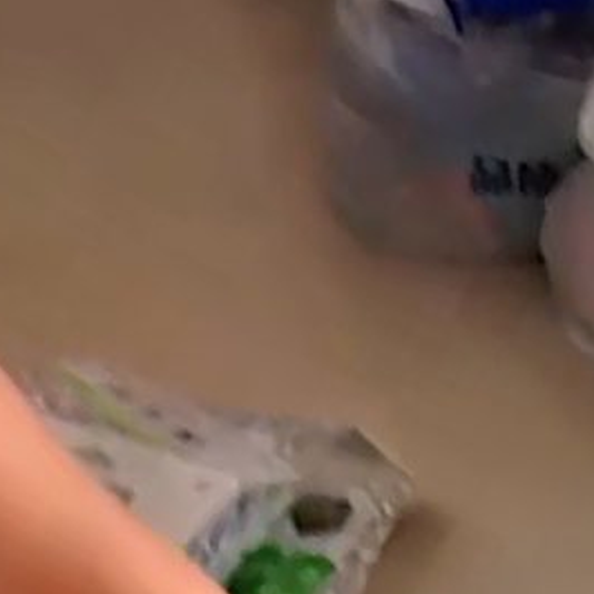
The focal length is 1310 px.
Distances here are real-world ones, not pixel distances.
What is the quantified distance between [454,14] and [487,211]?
0.167 metres

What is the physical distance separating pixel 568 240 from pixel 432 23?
181 mm

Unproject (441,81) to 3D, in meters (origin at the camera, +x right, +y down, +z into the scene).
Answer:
(0.105, -0.157, 0.942)

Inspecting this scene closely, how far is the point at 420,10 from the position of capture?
36.22 inches

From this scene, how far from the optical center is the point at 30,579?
1.177 ft

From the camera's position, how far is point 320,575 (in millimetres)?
669

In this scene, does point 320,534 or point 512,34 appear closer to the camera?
point 320,534

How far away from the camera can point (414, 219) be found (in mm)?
1051

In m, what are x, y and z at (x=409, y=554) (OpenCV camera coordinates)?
(0.068, 0.156, 0.792)

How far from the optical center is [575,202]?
2.935 feet

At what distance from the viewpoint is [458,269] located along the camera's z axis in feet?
3.451

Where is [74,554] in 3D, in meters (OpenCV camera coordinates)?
(-0.059, 0.069, 0.356)

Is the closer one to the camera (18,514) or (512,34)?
(18,514)

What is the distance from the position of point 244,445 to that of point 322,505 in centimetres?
10.7

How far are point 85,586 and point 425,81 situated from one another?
25.96 inches

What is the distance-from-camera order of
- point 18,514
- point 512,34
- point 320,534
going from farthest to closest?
point 512,34 → point 320,534 → point 18,514

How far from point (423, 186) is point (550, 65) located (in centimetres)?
16.7

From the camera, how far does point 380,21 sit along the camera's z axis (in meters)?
0.954

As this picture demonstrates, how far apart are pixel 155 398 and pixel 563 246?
15.40 inches

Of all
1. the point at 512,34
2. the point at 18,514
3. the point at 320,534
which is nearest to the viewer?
the point at 18,514

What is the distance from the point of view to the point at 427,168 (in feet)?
3.284

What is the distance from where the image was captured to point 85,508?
35.9cm
